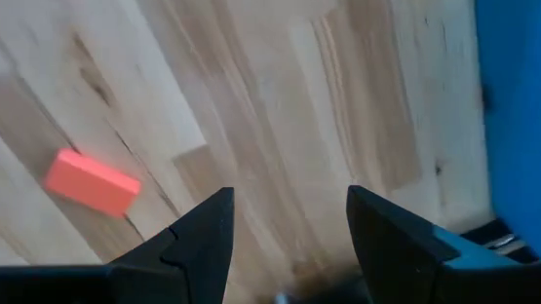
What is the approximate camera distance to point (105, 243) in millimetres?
272

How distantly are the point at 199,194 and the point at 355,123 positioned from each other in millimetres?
144

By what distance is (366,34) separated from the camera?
0.236 m

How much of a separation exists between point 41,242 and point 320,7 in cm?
29.2

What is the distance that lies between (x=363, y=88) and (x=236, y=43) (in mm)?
106

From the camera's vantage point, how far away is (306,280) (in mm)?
331

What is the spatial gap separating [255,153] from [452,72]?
0.176m

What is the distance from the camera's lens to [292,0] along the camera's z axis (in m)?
0.217

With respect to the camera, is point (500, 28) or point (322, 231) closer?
point (500, 28)

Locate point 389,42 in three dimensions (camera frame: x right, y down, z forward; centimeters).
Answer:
(9.1, -8.4, 24.1)

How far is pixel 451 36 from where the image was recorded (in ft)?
0.813

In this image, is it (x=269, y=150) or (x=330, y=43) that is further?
(x=269, y=150)

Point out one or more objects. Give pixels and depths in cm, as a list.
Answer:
- orange block (94,182): 23.0 cm

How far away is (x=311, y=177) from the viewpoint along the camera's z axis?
28.1 centimetres

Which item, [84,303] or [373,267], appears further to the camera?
[373,267]

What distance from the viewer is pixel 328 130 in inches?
10.38

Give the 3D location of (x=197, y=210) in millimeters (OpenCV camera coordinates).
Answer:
(-20, 16, 85)

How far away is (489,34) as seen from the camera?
234 mm
